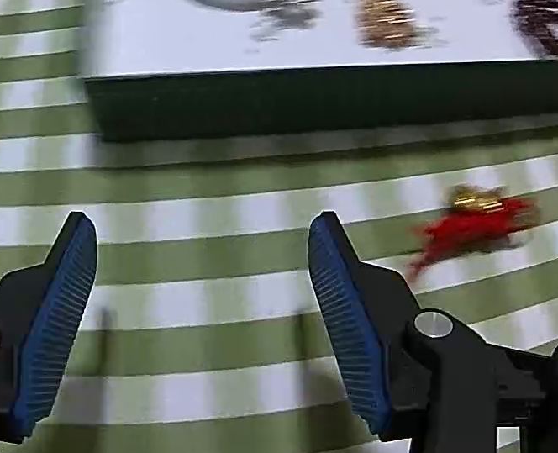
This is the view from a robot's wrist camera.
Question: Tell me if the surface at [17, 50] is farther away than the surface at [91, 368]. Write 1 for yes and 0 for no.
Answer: 1

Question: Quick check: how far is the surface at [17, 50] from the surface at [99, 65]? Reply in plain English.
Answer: I get 48 mm.

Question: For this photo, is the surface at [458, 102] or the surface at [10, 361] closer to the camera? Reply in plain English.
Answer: The closer one is the surface at [10, 361].

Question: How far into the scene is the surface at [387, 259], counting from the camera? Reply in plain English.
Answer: Its depth is about 170 mm.

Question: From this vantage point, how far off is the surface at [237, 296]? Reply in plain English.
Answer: Estimated at 158 mm.

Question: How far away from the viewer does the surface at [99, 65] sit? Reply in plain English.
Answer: Depth: 175 mm.

